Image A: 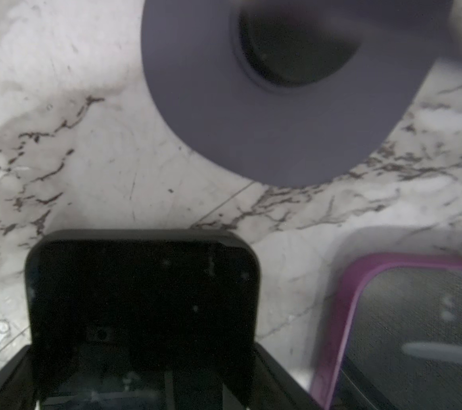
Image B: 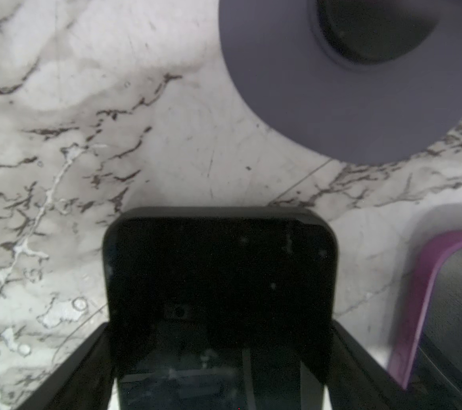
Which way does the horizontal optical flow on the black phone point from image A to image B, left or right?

Right.

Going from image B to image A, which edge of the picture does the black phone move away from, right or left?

Right.

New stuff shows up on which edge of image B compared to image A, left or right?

Left.

